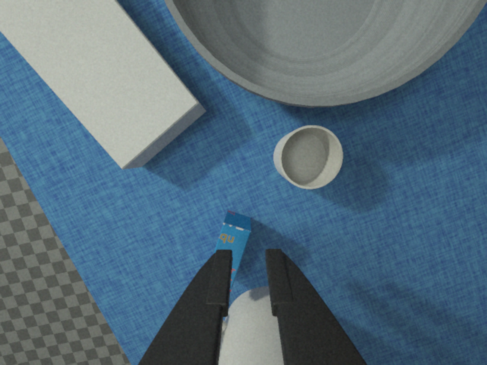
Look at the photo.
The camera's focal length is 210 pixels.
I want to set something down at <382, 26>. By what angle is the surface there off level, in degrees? 29°
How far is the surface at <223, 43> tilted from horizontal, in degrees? 39°
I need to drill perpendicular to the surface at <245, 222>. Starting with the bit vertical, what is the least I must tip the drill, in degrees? 90°
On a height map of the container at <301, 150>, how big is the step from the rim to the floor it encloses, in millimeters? 25 mm
